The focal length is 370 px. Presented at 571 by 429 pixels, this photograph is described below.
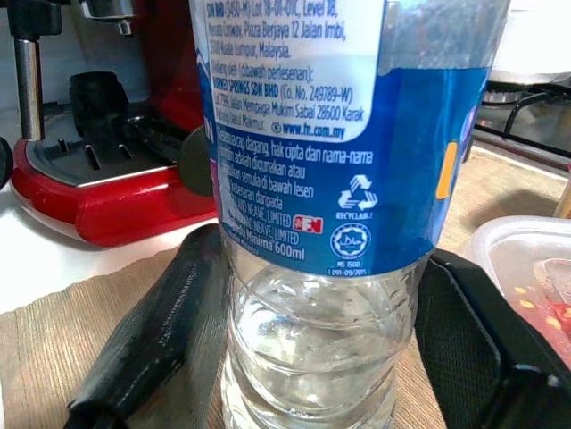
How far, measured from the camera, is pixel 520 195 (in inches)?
11.60

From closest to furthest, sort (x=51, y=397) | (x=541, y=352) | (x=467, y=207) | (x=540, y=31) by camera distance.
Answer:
(x=541, y=352) < (x=51, y=397) < (x=467, y=207) < (x=540, y=31)

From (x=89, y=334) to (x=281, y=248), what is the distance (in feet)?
0.510

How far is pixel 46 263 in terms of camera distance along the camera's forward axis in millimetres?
221

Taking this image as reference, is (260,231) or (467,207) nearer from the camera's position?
(260,231)

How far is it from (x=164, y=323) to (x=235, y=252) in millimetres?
22

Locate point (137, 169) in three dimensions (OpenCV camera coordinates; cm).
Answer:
(-9.9, -3.1, 24.0)

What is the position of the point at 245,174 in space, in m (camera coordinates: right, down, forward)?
(-0.007, -0.007, 0.065)

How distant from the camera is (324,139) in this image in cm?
5.6

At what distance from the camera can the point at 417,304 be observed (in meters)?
0.089

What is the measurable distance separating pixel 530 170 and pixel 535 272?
22.2cm

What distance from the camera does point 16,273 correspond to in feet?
0.702

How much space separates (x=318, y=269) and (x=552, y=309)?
0.430 ft

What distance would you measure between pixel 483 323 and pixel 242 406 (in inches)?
2.85

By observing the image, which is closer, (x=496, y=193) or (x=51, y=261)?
(x=51, y=261)

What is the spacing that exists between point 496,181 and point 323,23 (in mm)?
317

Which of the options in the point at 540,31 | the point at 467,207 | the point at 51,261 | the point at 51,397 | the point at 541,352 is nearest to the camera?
the point at 541,352

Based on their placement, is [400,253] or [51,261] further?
[51,261]

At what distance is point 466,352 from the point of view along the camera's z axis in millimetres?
67

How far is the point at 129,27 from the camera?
0.245 metres

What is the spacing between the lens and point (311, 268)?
6.6 centimetres

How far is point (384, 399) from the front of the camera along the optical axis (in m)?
0.102

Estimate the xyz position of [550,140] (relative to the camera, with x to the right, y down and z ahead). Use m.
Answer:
(0.271, -0.077, 0.366)
